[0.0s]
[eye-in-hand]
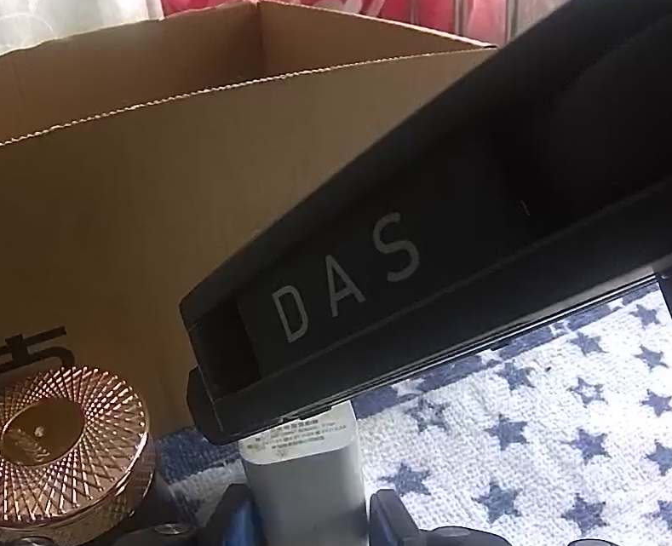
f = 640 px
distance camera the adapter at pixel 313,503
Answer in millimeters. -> 124
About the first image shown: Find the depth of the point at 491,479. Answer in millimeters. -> 168
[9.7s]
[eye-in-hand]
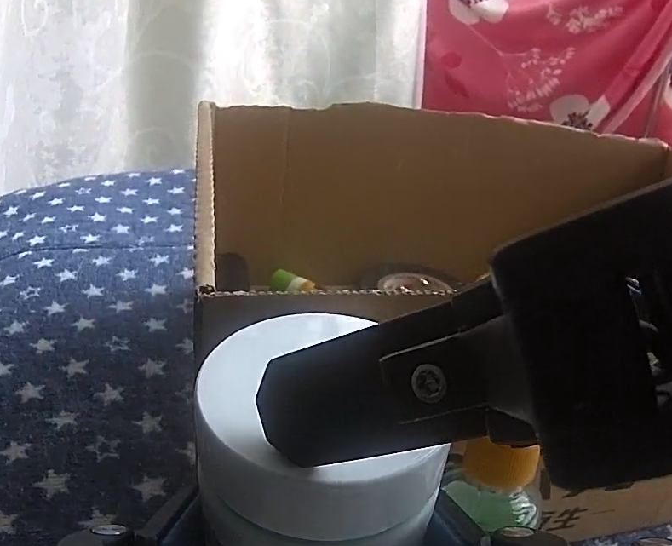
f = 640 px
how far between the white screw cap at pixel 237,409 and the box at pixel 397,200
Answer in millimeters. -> 295
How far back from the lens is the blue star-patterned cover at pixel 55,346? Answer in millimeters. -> 308
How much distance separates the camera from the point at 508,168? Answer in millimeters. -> 384
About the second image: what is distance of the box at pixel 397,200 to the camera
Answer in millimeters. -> 387
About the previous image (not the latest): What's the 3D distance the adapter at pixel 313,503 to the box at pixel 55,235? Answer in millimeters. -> 78
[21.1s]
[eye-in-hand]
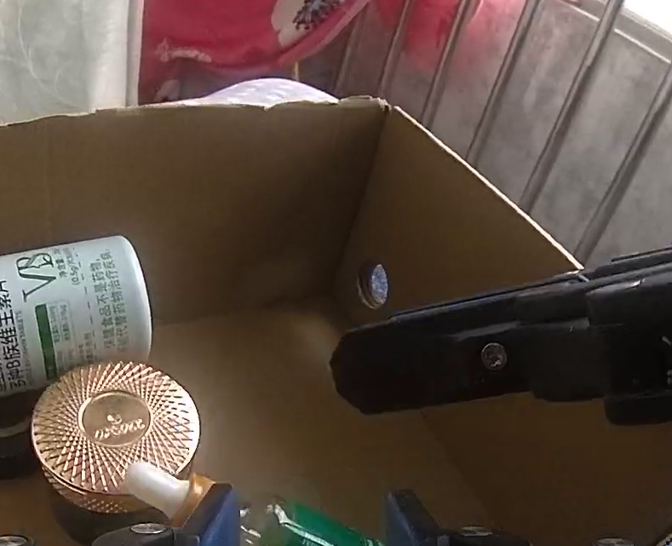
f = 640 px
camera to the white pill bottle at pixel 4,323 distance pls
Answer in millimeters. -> 194
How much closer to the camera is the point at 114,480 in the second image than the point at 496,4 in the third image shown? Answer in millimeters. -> 851
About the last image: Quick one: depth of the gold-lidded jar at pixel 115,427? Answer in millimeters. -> 180
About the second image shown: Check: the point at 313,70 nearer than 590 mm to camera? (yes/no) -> No.
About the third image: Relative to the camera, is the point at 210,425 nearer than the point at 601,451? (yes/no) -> No.
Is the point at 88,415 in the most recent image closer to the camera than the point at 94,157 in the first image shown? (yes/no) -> No.
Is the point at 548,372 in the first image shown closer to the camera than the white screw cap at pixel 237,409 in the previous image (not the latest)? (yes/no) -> No.
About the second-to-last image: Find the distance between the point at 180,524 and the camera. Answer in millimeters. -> 108
